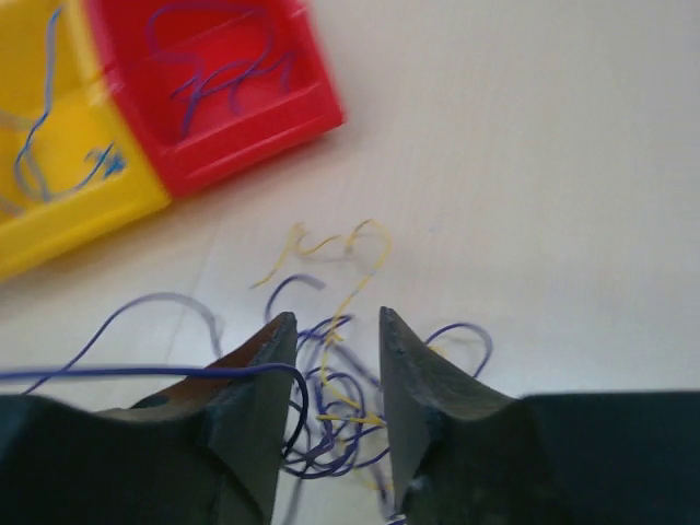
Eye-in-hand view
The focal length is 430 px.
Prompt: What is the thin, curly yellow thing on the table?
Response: It is a piece of yellow string or thin wire.

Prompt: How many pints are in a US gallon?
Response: There are 8 pints in a US gallon.

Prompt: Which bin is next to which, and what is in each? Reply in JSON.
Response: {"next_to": [["red bin", "yellow bin"]], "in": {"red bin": "purple strands", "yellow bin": "blue strands"}}

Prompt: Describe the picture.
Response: A black two-fingered gripper is over a tangle of purple and yellow strands on a pale table, with a yellow bin and a red bin at the upper left.

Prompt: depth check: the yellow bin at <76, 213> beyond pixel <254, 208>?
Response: Nope.

